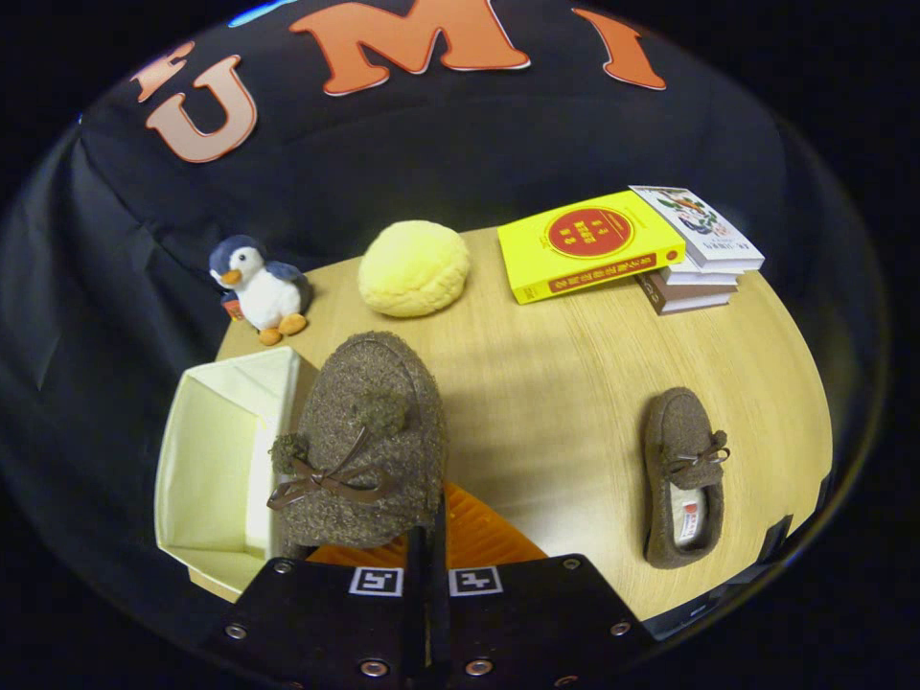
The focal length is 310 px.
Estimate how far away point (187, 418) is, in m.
0.29
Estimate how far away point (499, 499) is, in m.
0.31
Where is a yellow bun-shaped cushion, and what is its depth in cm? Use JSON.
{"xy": [417, 257], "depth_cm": 39.6}
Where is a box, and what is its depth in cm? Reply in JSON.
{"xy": [596, 241], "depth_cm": 38.2}
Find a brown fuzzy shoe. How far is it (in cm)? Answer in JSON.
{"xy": [685, 447], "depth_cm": 21.4}
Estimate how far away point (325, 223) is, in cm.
63.2
